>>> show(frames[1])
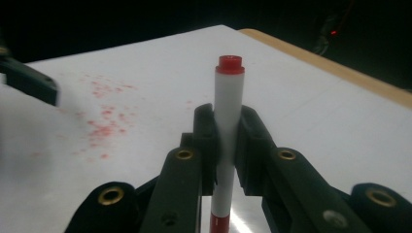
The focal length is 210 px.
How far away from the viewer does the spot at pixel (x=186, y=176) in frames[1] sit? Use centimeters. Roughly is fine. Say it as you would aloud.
Six centimetres

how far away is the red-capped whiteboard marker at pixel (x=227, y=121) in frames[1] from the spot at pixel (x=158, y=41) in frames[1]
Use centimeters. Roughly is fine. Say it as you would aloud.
Thirty-four centimetres

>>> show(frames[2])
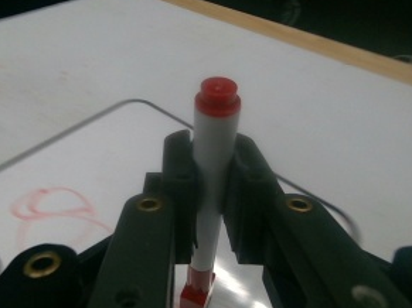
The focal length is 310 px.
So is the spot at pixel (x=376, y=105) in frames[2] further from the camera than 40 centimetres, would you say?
No

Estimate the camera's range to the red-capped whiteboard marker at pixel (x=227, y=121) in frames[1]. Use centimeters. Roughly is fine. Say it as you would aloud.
Nine centimetres

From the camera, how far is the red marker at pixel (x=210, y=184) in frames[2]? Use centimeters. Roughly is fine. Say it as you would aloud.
Nine centimetres

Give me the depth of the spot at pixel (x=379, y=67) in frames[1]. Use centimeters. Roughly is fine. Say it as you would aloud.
One hundred thirty-six centimetres

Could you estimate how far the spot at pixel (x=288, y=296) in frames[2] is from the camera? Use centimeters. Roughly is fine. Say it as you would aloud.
Seven centimetres

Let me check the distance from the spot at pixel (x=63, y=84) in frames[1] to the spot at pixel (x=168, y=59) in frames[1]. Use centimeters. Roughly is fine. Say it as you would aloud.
Fifteen centimetres

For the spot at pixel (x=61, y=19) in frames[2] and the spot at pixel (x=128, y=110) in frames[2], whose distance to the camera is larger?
The spot at pixel (x=61, y=19) in frames[2]

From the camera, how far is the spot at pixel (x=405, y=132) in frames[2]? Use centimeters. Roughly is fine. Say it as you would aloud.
Twenty-seven centimetres

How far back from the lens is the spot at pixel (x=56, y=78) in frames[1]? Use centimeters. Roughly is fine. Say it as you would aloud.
Twenty-seven centimetres

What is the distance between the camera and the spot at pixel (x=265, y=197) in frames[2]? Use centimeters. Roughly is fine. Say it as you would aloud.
Eight centimetres

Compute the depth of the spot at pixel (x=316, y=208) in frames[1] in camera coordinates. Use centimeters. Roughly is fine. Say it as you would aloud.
Five centimetres

